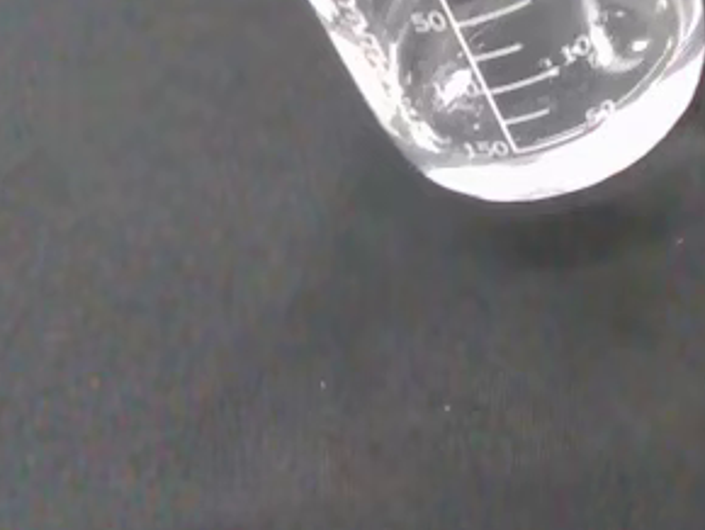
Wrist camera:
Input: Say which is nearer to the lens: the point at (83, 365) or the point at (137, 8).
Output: the point at (83, 365)
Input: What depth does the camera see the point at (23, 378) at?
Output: 29.2cm
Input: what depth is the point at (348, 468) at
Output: 25.5cm
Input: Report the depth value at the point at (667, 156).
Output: 26.5cm
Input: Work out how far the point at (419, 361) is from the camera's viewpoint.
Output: 26.1cm
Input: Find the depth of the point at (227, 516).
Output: 25.9cm
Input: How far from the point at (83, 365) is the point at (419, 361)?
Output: 6.9cm
